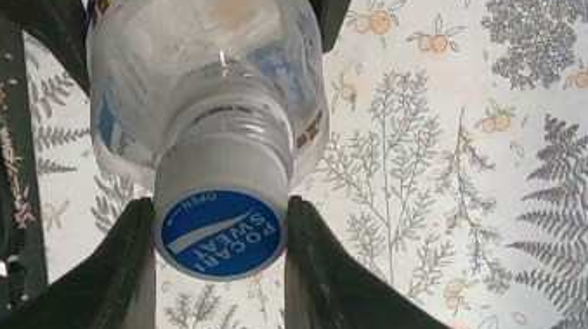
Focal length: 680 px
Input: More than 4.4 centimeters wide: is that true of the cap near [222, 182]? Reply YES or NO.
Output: NO.
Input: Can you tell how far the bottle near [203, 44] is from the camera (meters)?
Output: Approximately 0.164 meters.
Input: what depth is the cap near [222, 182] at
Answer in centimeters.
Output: Approximately 13.4 centimeters.
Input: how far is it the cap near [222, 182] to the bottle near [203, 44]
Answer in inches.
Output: Approximately 1.7 inches.
